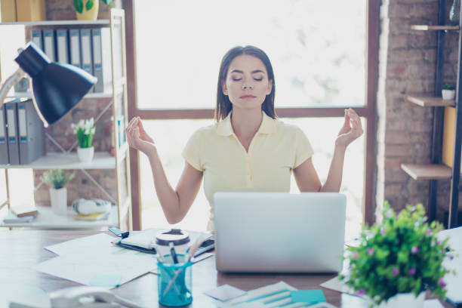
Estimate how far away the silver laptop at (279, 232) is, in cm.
129.3
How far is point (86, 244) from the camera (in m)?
1.580
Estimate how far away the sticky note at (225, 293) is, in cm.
126.4
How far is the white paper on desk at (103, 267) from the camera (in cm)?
143.4
